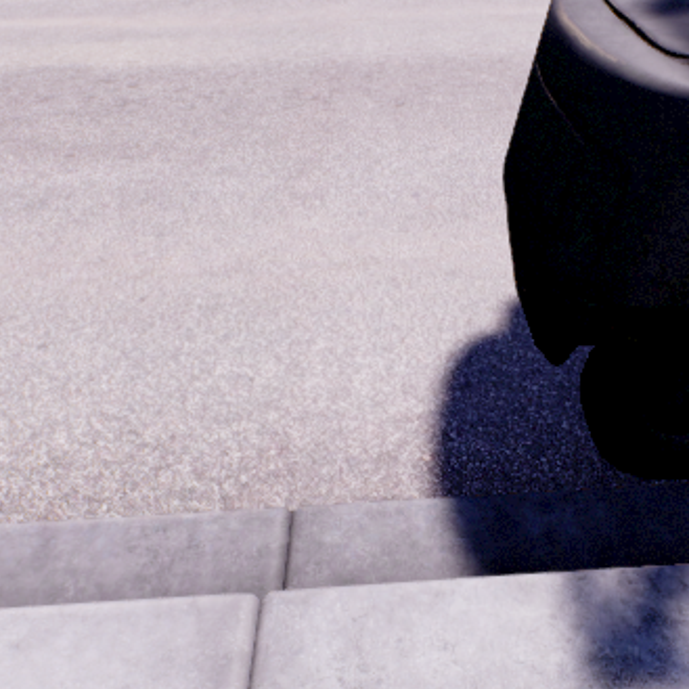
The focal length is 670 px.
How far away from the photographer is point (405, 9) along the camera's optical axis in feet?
20.0

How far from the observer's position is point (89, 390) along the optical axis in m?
2.54

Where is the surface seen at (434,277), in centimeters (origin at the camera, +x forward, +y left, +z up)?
(289, -40, 28)

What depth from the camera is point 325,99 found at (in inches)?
179

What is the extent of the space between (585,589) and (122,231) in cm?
276

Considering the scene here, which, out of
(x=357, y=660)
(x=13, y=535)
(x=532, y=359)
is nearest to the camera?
(x=357, y=660)

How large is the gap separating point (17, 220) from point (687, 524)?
3302mm

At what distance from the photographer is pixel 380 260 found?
9.92 ft

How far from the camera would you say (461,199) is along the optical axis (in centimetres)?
339

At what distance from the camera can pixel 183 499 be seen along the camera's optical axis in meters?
2.10

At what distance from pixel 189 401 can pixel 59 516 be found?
550mm

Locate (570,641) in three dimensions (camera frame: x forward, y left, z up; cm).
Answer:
(131, -47, -62)

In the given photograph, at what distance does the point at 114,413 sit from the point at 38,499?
379 millimetres

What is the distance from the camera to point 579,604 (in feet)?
4.49

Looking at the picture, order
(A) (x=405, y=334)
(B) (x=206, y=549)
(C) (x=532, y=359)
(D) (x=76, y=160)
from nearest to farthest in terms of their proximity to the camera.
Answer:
1. (B) (x=206, y=549)
2. (C) (x=532, y=359)
3. (A) (x=405, y=334)
4. (D) (x=76, y=160)

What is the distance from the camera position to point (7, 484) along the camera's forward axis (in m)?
2.23

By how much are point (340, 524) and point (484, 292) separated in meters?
1.30

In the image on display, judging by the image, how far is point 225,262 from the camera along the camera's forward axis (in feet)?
10.2

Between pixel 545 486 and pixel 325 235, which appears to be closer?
pixel 545 486

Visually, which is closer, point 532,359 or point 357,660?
point 357,660

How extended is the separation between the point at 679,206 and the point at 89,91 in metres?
4.51

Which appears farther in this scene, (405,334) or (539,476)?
(405,334)

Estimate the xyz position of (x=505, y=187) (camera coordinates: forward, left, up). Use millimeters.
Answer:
(2026, -501, 474)
